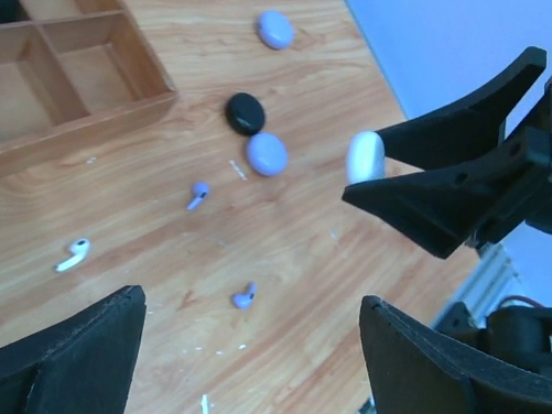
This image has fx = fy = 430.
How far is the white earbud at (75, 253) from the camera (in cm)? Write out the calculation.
Actual size ≈ 3.1 cm
Endpoints: (63, 271), (86, 239)
Apparent size = √((86 − 63)² + (271 − 239)²) = 39 px
Distance from the camera = focal length × actual size / apparent size = 430 × 3.1 / 39 = 34.2 cm
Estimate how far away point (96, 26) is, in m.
0.38
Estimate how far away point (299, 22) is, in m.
0.61
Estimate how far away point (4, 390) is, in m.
0.07
